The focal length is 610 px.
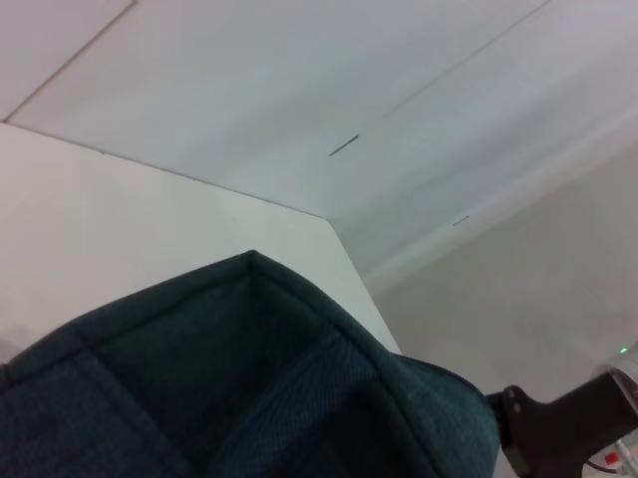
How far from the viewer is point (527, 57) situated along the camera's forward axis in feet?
2.403

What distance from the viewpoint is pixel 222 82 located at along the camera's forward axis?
1.641ft

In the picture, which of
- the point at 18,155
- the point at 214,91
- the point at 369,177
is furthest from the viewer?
the point at 369,177

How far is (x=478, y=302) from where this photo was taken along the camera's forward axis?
1.584 meters

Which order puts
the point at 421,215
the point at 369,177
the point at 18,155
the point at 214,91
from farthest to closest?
the point at 421,215
the point at 369,177
the point at 214,91
the point at 18,155

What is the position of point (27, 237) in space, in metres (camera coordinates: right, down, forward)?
(-0.184, -0.003, 0.396)

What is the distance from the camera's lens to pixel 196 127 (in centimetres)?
54.6

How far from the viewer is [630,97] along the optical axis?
3.517ft

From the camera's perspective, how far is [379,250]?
4.147 ft

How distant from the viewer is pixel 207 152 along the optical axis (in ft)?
1.957

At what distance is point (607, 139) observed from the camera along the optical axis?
128.5cm

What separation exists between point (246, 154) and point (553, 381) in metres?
1.202

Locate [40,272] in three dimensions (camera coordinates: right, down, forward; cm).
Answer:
(-17.3, 1.9, 38.9)

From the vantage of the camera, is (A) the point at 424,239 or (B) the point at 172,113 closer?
(B) the point at 172,113

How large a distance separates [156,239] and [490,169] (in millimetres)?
749

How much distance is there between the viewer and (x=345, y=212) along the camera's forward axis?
3.146ft

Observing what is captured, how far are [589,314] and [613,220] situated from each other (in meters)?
0.234

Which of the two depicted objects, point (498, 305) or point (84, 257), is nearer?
point (84, 257)

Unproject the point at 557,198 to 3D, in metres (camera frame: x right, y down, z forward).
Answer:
(0.605, -0.108, 1.513)

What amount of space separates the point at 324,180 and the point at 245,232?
0.168m

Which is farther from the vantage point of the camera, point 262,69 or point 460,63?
point 460,63

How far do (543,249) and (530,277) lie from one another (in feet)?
0.252

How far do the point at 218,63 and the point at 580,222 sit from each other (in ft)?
4.128
